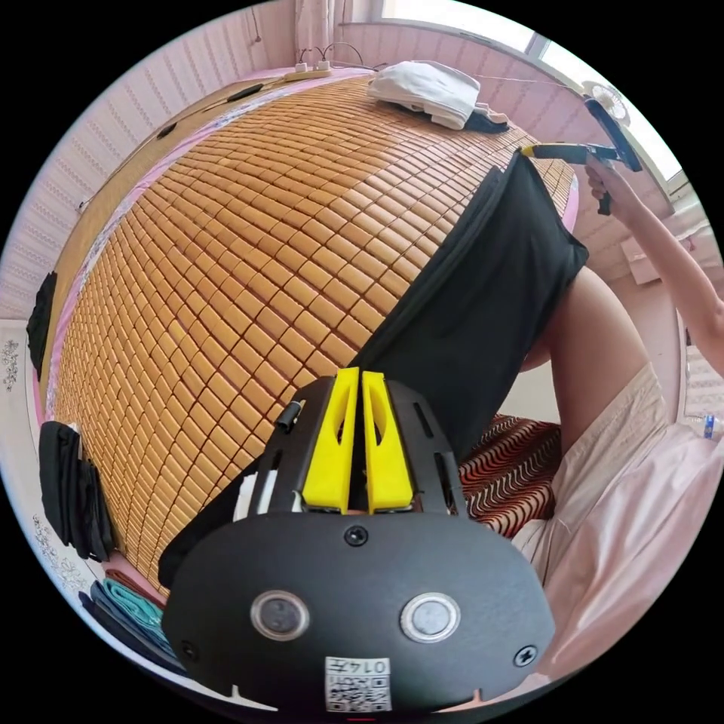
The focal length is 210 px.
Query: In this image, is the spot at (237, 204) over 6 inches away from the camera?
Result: Yes
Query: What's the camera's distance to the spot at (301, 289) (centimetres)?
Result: Roughly 24 centimetres
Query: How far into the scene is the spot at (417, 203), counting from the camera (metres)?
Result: Roughly 0.26 metres
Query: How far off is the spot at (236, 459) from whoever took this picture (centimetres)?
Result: Roughly 22 centimetres
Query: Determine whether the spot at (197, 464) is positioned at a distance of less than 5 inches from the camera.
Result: No
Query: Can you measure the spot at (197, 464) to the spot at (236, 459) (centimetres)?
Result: Roughly 7 centimetres
